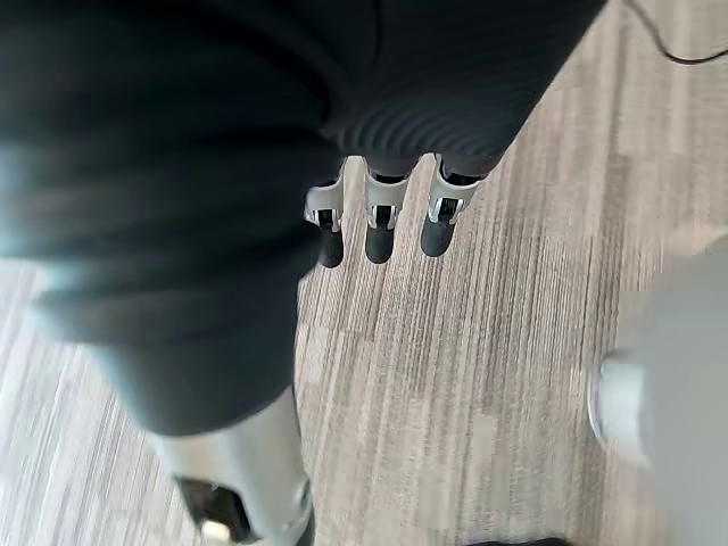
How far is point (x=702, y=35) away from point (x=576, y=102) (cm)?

roughly 21.8 centimeters

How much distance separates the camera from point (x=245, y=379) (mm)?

roughly 61 millimeters

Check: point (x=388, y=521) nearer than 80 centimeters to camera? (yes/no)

yes

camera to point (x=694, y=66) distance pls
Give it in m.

roughly 0.547 meters

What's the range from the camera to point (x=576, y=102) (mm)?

roughly 610 millimeters

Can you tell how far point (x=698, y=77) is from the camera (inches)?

roughly 21.3 inches

